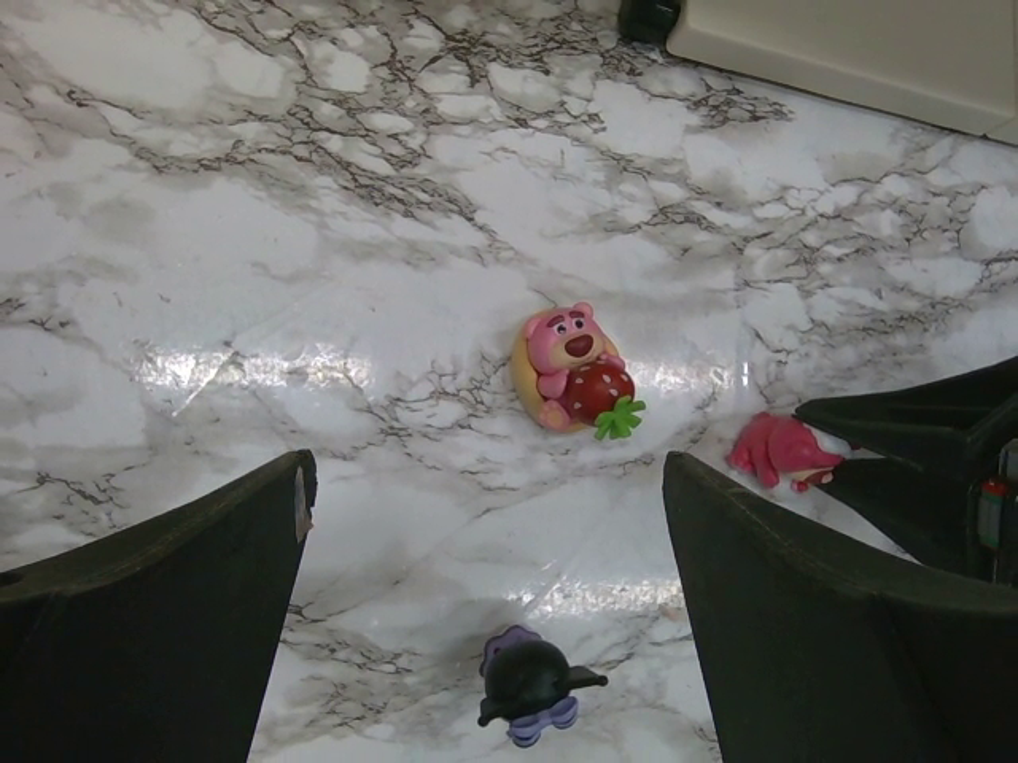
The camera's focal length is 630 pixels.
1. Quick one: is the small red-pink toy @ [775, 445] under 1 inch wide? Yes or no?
no
